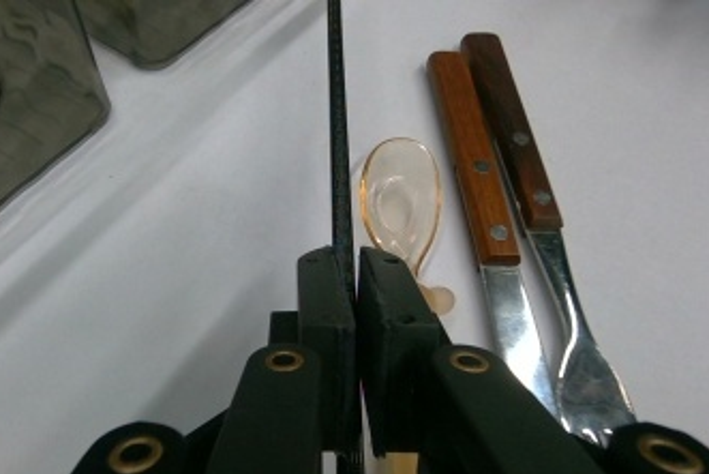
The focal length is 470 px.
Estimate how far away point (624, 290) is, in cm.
15.9
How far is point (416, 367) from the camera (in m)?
0.077
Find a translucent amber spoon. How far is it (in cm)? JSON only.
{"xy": [401, 202], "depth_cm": 16.6}
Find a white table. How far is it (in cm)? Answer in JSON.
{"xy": [121, 354], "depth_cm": 13.2}
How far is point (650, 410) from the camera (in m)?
0.140
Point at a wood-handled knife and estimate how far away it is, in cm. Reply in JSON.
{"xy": [478, 183], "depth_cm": 16.1}
